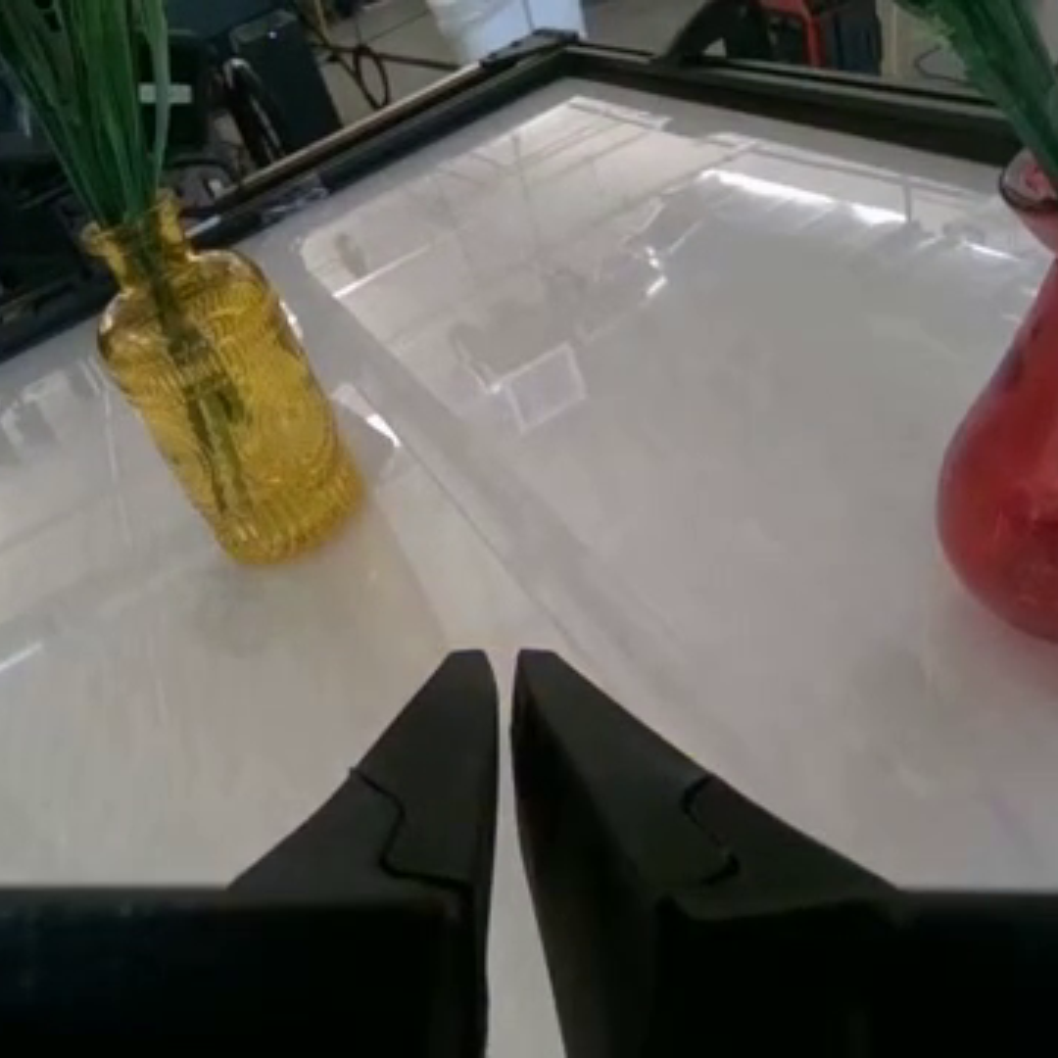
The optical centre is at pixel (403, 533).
<question>What translation vector, in centimeters, points from the camera to the yellow vase? Axes: x right, y down, z forward.</question>
<answer>(-6.6, -5.6, 30.0)</answer>
